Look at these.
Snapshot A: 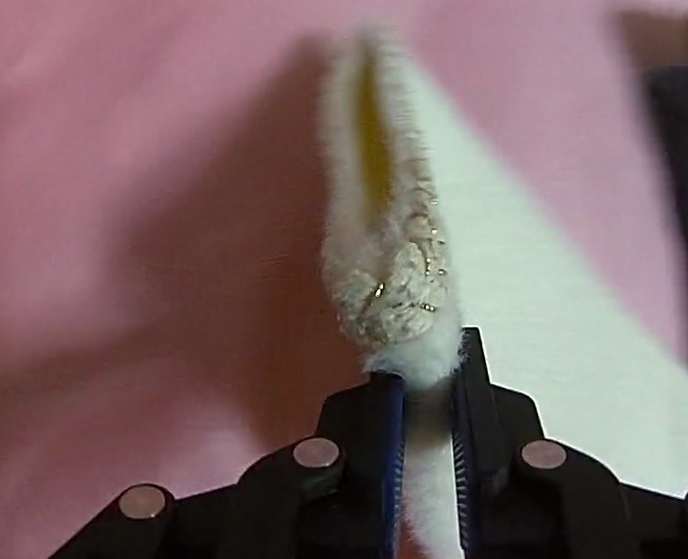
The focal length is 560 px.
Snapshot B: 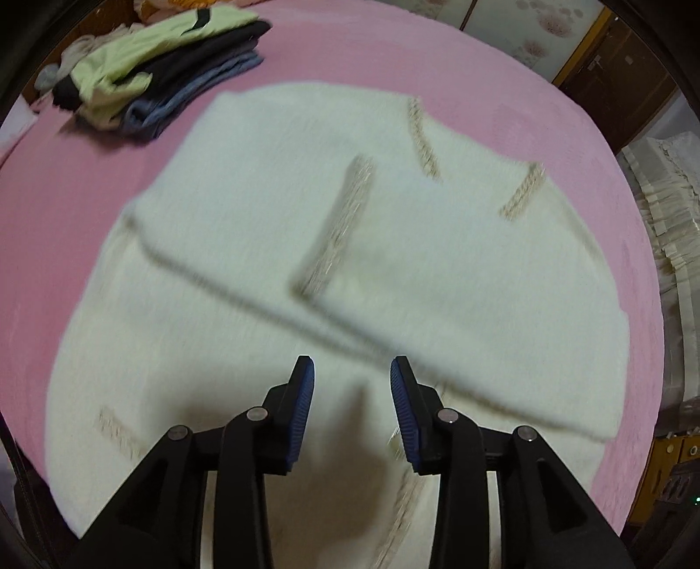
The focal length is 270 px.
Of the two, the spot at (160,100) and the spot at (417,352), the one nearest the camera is the spot at (417,352).
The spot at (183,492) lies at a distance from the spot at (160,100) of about 39.9 cm.
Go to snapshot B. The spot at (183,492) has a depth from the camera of 4.4 cm.
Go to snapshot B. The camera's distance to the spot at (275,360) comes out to 14.6 cm.
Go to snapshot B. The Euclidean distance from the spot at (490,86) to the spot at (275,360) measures 45.6 cm.
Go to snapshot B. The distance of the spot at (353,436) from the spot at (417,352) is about 5.9 cm.
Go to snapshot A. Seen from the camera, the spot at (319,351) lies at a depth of 17.1 cm.
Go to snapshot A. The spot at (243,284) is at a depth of 16.7 cm.
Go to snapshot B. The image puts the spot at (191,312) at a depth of 14.8 cm.
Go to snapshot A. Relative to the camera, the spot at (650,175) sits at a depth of 25.3 cm.
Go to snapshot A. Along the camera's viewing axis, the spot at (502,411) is 9.6 cm out.
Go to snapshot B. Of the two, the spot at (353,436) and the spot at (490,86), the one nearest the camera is the spot at (353,436).
